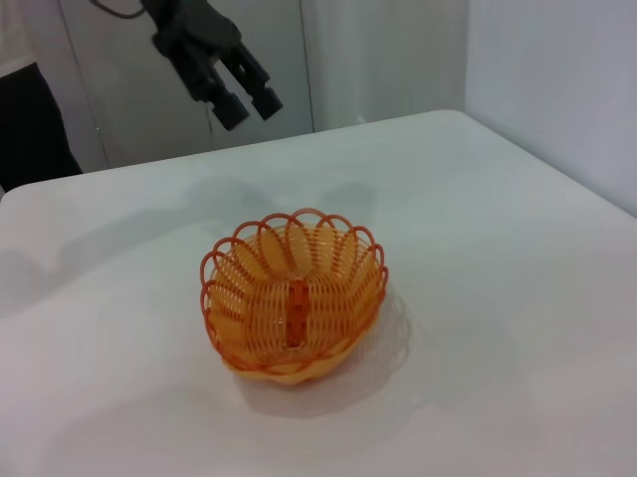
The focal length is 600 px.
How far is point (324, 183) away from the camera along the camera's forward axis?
69.0 centimetres

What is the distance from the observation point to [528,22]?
69.8 centimetres

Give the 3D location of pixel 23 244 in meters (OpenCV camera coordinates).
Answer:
(-0.301, 0.005, 0.606)

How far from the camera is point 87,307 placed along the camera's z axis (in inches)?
20.09

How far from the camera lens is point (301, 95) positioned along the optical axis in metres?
1.80

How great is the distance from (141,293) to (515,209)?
0.37 meters

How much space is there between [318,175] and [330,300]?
25.5cm

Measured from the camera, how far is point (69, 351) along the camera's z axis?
0.46 metres

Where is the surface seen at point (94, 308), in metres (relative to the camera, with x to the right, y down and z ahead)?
(-0.194, 0.057, 0.508)

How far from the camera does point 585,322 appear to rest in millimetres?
465

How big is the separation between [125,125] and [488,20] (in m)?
1.28

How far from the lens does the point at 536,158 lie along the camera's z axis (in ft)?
2.42

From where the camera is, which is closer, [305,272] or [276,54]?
[305,272]

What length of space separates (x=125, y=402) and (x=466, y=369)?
23.7 centimetres

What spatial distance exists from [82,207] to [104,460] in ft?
1.20

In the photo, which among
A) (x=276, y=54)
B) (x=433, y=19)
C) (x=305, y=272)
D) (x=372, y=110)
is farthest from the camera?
(x=276, y=54)

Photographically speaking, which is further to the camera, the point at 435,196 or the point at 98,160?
the point at 98,160

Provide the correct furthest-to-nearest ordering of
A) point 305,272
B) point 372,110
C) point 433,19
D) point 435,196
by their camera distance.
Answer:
point 372,110 → point 433,19 → point 435,196 → point 305,272

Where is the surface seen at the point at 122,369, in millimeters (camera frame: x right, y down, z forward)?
(-148, 95, 445)

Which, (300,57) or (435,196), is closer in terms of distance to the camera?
(435,196)

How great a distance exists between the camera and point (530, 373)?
42.2 centimetres

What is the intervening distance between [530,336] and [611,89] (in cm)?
29.0

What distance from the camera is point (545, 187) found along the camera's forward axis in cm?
65.9
